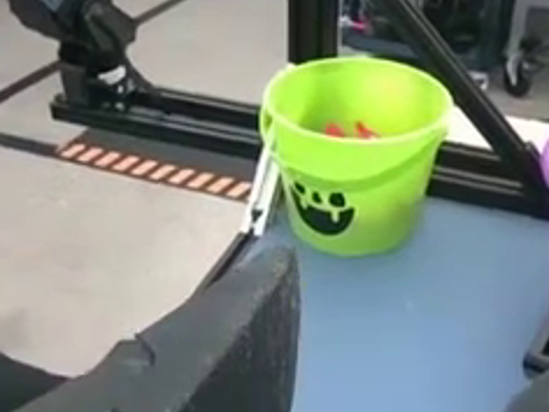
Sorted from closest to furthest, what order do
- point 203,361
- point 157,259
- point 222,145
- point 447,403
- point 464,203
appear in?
point 203,361 < point 447,403 < point 464,203 < point 222,145 < point 157,259

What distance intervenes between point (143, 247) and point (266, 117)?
149.0 centimetres

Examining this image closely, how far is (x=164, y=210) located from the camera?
216.4 cm

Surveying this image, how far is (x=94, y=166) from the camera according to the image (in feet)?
7.777

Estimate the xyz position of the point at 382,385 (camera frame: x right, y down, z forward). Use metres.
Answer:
(0.071, 0.115, 0.491)

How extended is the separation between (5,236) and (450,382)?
5.829 ft

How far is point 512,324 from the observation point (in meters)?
0.532

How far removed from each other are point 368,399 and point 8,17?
10.804 feet

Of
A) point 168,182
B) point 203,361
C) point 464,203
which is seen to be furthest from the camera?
point 168,182

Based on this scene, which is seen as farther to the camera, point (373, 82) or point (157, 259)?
point (157, 259)

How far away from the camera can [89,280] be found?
1.924 m

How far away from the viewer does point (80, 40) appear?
0.723 m

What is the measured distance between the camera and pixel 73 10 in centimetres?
70.2

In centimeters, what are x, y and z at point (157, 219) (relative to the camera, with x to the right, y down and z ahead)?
(-31.1, 3.4, 213.2)

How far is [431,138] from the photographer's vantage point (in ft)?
1.776

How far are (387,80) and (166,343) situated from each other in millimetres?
577

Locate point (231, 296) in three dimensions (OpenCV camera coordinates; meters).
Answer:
(-0.005, 0.010, 0.088)

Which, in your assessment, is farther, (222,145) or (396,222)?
(222,145)

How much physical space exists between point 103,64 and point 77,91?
0.148ft

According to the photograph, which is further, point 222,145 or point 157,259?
point 157,259

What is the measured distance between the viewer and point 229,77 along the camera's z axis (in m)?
2.793

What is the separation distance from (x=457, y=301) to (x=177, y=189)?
175.2 centimetres

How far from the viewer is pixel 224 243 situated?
2039mm
